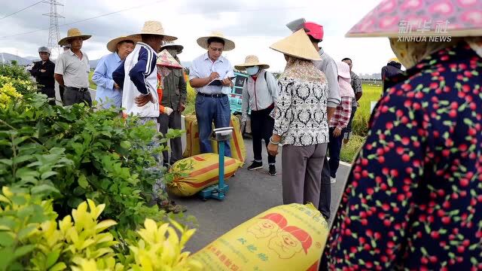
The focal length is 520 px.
Quick one: depth of the dark trousers near (302, 173) (cm)? Return JSON. -> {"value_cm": 461}
What's the dark trousers near (302, 173)'s width (cm)? Return JSON. -> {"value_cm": 34}
Sanity check: how long is the straw hat near (297, 47) really (cm)? Return JSON. -> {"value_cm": 41}
